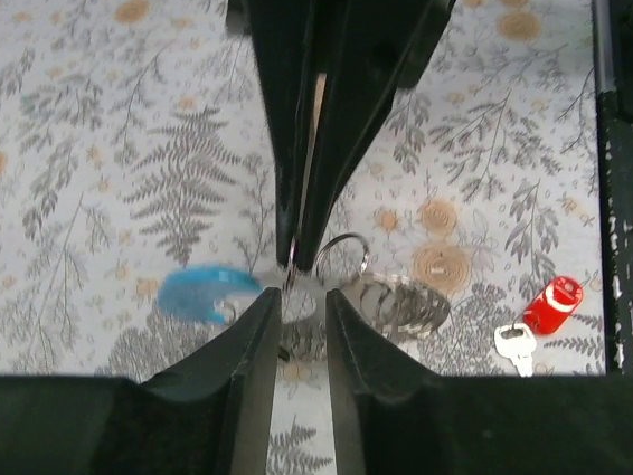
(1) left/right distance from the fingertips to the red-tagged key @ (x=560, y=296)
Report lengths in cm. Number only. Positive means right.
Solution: 17.1
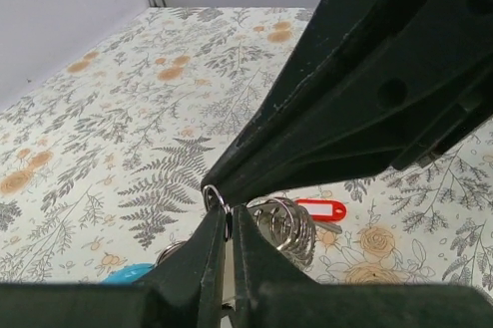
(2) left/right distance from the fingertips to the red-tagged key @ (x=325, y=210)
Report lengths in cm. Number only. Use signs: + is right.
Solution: 8.0
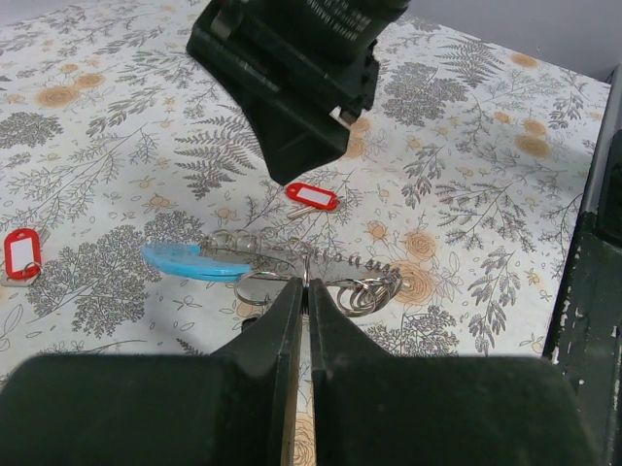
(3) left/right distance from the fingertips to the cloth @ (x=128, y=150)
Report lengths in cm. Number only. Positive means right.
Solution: -17.4
